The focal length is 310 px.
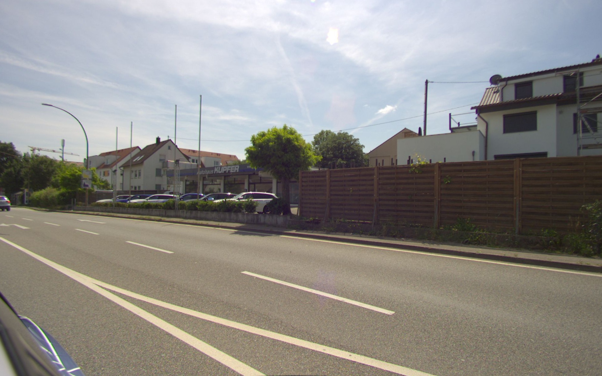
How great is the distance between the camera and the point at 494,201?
798 centimetres

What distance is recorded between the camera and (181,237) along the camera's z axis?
10661mm

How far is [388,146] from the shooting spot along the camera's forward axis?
189 ft

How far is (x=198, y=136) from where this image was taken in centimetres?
1874

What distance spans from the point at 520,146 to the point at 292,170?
15.2 meters

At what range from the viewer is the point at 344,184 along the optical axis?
1081 centimetres

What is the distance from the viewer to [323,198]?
11.4 metres

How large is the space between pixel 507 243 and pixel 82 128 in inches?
1391

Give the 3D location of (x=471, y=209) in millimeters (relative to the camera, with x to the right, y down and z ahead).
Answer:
(4666, 583, 8341)

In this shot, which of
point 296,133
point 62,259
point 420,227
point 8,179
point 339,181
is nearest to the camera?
point 62,259

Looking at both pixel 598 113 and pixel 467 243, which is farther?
pixel 598 113

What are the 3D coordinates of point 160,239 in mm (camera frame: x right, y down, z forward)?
(-4582, 1718, 10566)

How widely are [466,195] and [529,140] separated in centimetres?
1451

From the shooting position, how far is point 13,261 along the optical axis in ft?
23.6

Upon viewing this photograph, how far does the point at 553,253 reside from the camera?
6.52 metres

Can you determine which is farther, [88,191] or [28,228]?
[88,191]

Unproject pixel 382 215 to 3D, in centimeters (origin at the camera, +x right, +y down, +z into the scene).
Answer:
(274, 88, 989)

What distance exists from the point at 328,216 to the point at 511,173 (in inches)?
220

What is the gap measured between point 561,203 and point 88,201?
40211 mm

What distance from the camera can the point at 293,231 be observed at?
446 inches

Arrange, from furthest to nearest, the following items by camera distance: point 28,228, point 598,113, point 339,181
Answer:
1. point 598,113
2. point 28,228
3. point 339,181

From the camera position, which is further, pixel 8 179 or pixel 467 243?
pixel 8 179

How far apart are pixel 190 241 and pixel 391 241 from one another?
6.12m
